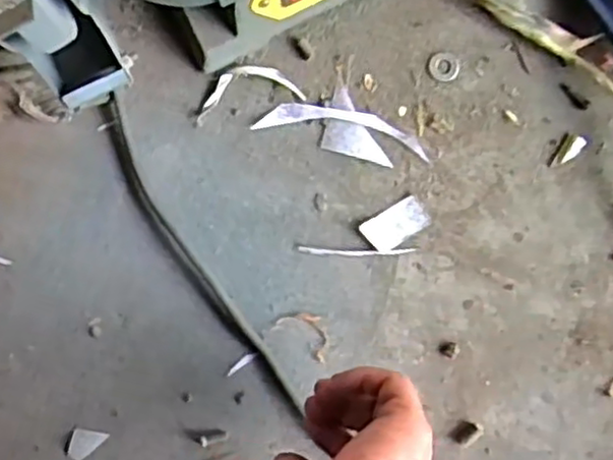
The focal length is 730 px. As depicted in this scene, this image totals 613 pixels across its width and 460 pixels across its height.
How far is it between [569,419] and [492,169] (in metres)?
0.181

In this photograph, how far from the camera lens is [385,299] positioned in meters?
0.508

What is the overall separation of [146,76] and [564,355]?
0.352 m

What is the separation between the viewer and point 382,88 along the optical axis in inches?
20.27

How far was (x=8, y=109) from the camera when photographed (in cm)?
51.0

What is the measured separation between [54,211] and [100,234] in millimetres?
36

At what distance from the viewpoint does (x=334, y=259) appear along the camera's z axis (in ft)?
1.676

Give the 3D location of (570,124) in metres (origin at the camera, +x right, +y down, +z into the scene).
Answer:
(0.185, -0.074, 0.511)

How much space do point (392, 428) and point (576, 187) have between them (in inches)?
9.41

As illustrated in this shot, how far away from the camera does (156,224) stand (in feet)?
1.672

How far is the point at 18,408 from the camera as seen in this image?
50.6 cm

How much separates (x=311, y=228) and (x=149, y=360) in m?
0.147

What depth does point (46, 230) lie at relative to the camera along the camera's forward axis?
0.513 m

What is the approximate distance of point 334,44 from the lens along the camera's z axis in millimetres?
515

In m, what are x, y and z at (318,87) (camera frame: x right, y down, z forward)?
(0.009, -0.100, 0.511)

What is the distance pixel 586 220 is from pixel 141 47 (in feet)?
1.101

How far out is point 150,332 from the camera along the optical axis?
0.511 metres

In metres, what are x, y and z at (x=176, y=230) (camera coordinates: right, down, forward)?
(-0.091, 0.000, 0.508)
